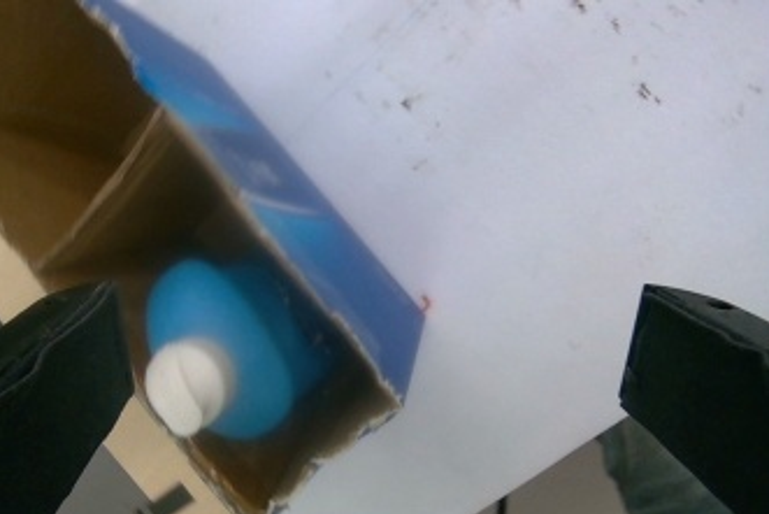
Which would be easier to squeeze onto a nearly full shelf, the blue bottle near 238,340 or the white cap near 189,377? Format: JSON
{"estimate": "the white cap"}
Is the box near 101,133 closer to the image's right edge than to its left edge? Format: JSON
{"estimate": "no"}
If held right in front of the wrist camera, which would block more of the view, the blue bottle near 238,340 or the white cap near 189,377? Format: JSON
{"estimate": "the blue bottle"}
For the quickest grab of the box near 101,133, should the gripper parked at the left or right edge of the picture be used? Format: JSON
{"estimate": "left"}
